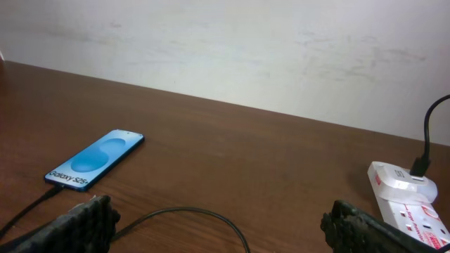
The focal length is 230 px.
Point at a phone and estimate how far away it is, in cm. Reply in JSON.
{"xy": [77, 174], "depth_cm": 34.2}
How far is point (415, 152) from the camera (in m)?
0.499
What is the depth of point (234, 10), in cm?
54.8
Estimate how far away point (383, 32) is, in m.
0.480
